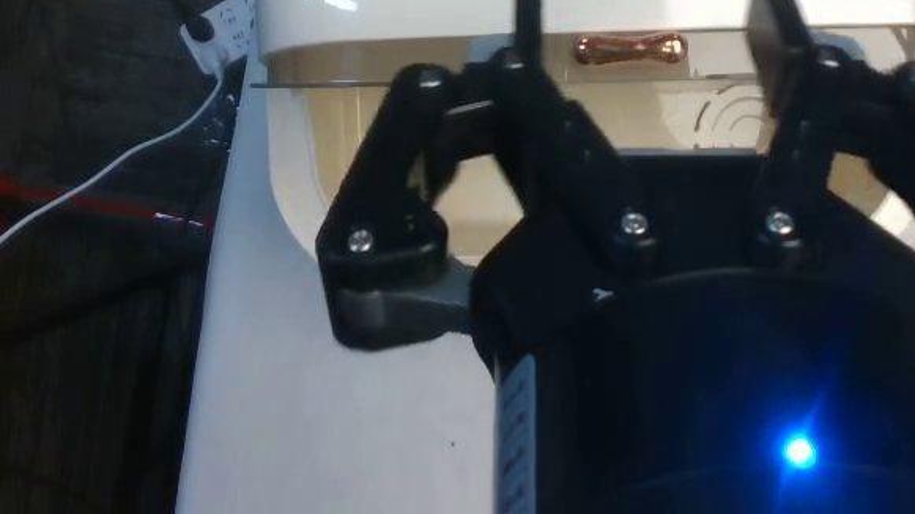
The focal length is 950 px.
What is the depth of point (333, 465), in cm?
65.7
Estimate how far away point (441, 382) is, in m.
0.653
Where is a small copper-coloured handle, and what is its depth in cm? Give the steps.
Position in the image: (666, 48)
Endpoints: (574, 48), (687, 48)
Apparent size = 687 − 574 = 113 px
True size ≈ 4.4 cm
Depth = focal length × true size ÷ apparent size = 950 × 4.4 ÷ 113 = 37.0 cm
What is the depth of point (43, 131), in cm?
150.3
